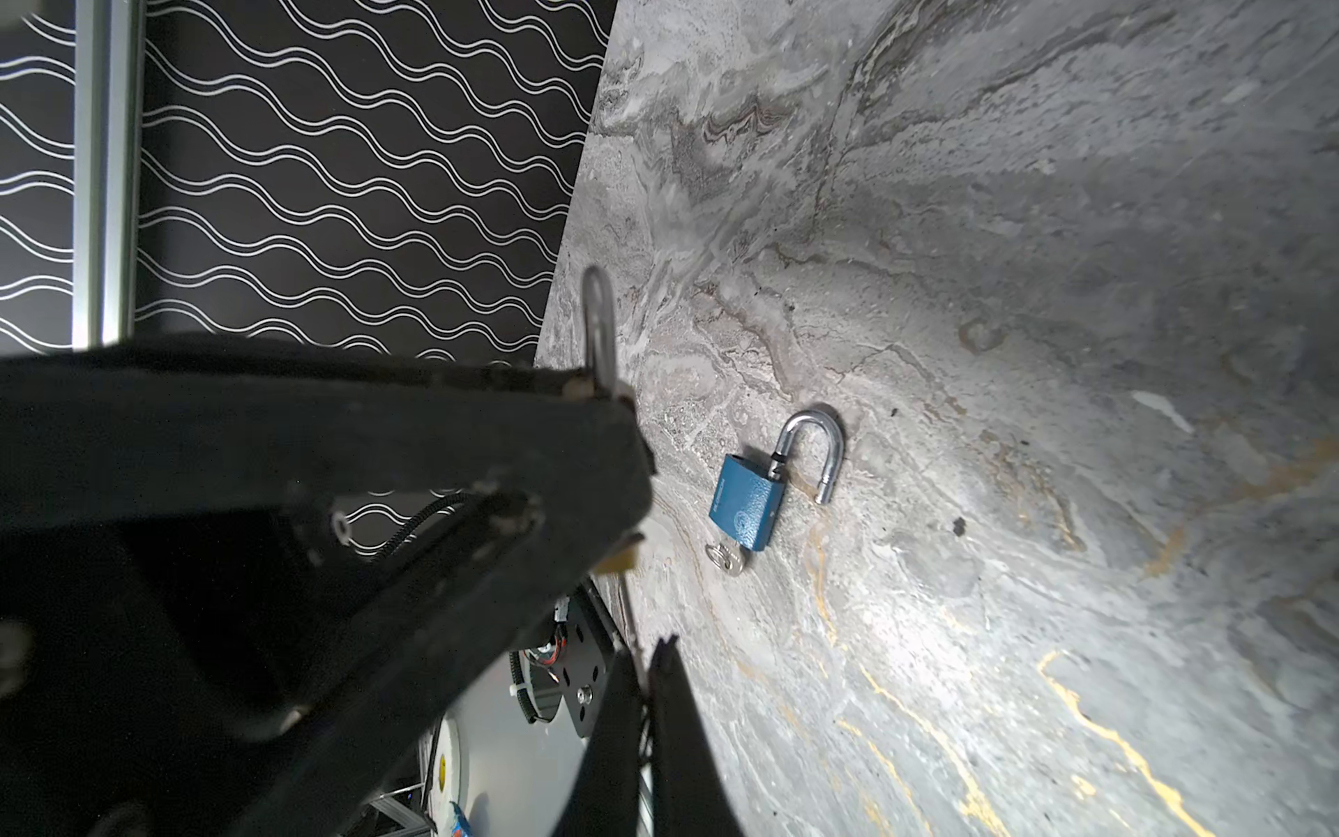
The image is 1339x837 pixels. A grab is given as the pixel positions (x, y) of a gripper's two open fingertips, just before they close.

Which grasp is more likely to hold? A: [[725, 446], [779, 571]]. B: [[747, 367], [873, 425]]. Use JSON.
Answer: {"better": "A", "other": "slips"}

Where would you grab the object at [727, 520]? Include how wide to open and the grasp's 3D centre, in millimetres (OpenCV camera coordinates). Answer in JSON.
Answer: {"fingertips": [[745, 555], [819, 389]], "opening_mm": 88, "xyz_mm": [65, 32, 229]}

